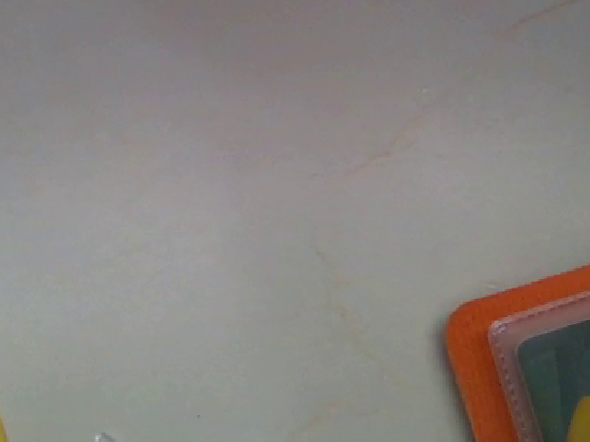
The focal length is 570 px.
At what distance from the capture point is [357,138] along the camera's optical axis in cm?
12.2

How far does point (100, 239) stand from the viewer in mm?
120

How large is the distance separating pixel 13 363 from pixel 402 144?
3.75 inches

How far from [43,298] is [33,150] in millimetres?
32

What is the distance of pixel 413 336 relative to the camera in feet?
0.394

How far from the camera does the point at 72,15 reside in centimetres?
12.2

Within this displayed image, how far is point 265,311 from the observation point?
120 millimetres

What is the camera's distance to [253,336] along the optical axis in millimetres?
119

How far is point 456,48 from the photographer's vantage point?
0.123m

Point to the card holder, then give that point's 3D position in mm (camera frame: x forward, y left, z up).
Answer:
(479, 363), at (118, -38, -29)

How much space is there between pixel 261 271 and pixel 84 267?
0.124 ft

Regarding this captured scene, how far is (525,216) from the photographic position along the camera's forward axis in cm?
12.2

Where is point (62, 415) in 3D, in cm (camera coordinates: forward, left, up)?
(11.8, 4.9, -4.1)

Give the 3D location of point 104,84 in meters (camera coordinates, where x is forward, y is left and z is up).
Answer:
(0.121, 0.042, 0.030)
